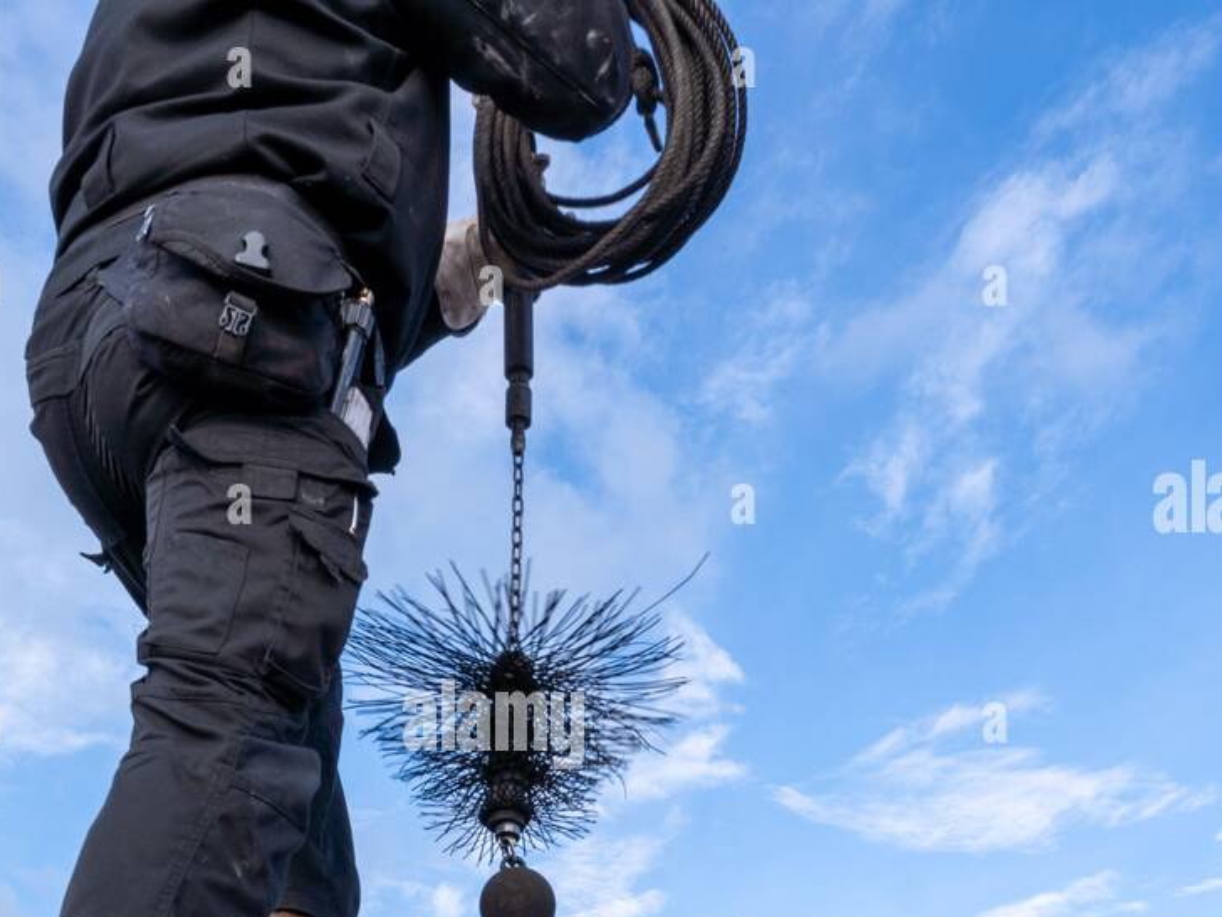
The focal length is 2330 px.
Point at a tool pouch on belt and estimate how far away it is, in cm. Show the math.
Position in the image: (234, 293)
Opposite edges: (138, 210), (334, 378)
Size in pixels = √((334 - 138)² + (378 - 210)²) = 258 px
Physical size ≈ 21.0 cm
Depth = focal length × physical size / size in pixels = 2330 × 21.0 / 258 = 189.7 cm
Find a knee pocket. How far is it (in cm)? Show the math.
Position in the image: (254, 556)
Opposite edges: (240, 429), (274, 692)
Size in pixels = √((274 - 240)² + (692 - 429)²) = 265 px
Physical size ≈ 21.7 cm
Depth = focal length × physical size / size in pixels = 2330 × 21.7 / 265 = 190.8 cm
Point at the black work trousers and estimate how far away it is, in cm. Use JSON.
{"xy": [188, 758], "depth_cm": 183.8}
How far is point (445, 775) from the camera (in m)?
2.732
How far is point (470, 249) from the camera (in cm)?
262.7
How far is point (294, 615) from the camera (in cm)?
189.4
